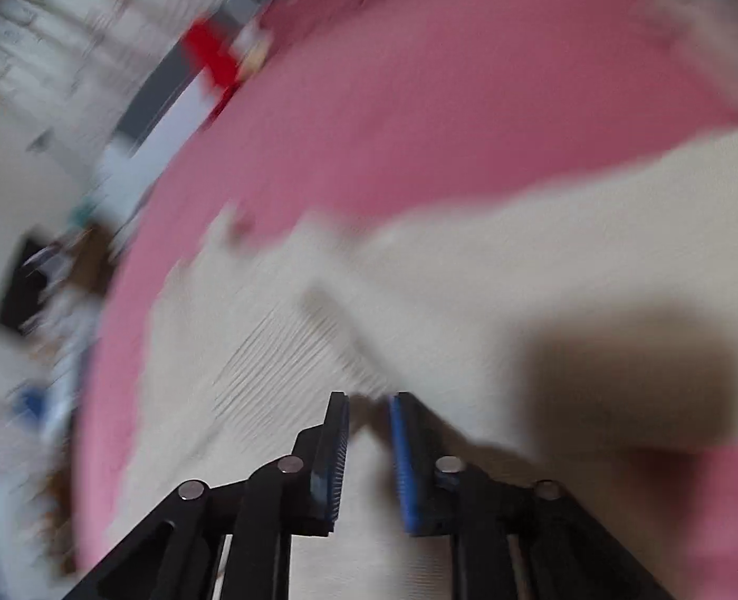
1. Who is nearer to the camera, point column 489, row 501 or point column 406, row 401?
That's point column 489, row 501.
2. i need the depth for point column 169, row 88
The camera is 1056 millimeters from point column 169, row 88.
3. Pick the farther one: point column 99, row 235 or point column 524, row 143.
That's point column 99, row 235.
4. Calculate the distance from point column 524, row 143 to point column 489, row 501.
My estimate is 115 millimeters.
5. Camera-to-point column 217, row 96 range?
Looks like 1095 millimeters.
